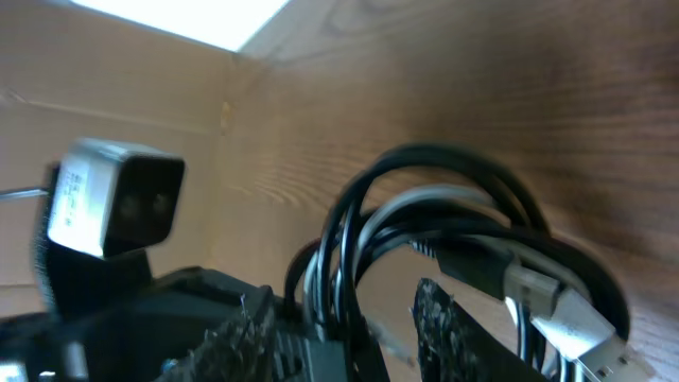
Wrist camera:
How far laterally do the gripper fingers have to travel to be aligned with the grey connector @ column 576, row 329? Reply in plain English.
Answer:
8.7 cm to the right, roughly.
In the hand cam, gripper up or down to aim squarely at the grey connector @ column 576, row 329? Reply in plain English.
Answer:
Shift down.
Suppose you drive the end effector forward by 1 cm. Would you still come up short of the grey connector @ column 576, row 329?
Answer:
yes
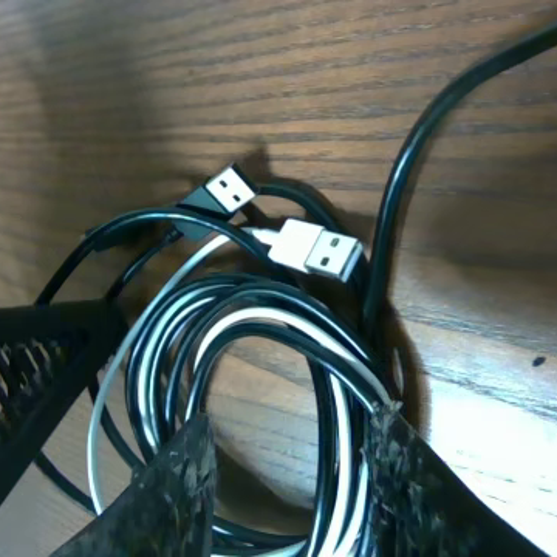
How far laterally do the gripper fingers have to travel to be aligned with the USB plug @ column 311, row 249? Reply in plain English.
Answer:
0.9 cm to the right, roughly.
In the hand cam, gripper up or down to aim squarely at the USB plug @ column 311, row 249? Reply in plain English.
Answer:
Shift up.
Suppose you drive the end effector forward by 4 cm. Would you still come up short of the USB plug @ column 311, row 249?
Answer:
yes
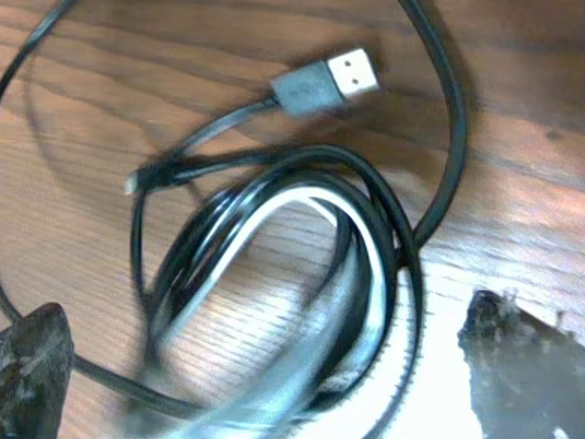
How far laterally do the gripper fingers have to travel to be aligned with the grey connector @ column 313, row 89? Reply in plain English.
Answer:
1.9 cm to the right, roughly.
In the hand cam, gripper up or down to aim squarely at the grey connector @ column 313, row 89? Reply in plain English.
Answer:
Shift up.
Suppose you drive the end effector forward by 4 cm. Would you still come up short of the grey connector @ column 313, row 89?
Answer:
yes
